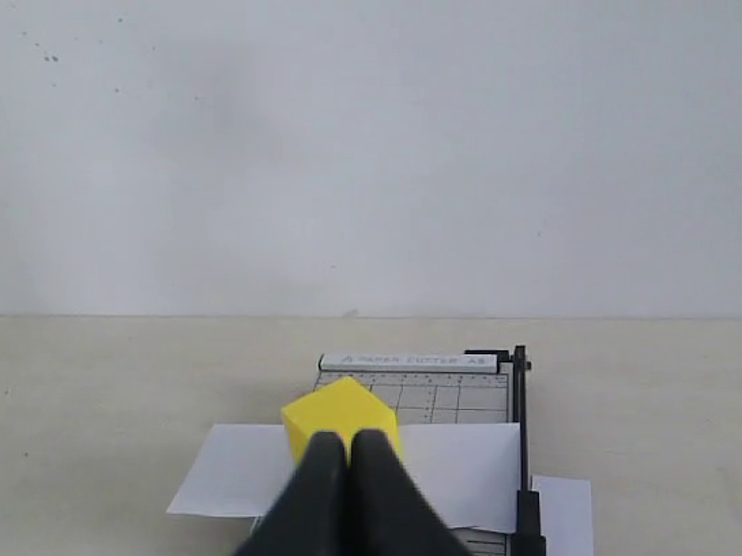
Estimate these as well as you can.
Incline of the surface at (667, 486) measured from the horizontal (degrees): 0
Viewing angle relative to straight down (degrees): 63
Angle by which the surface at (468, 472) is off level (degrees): 1
